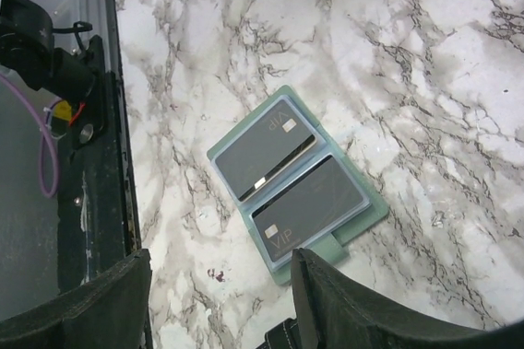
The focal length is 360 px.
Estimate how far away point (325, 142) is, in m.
0.299
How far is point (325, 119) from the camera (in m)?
0.315
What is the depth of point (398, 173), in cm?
26.9
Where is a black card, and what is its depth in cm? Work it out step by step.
Location: (322, 199)
Edge pixels: (264, 243), (350, 179)
Size in the image = sqrt((350 - 264)^2 + (243 - 179)^2) = 107 px
Actual size ≈ 8.5 cm
Depth = focal length * actual size / size in the image = 360 * 8.5 / 107 = 28.6 cm
